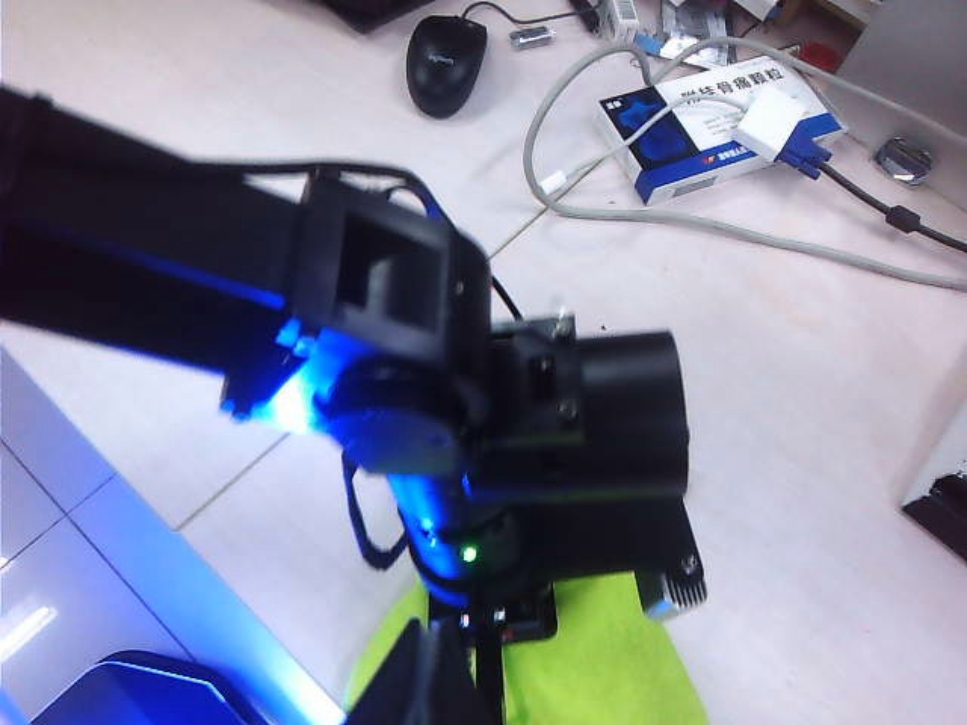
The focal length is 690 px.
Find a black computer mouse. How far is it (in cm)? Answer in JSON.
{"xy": [447, 44], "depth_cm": 55.9}
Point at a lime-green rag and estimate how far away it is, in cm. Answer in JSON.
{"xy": [609, 668], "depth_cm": 39.0}
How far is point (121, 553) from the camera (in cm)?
112.8
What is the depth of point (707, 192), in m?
0.56
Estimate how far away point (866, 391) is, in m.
0.49
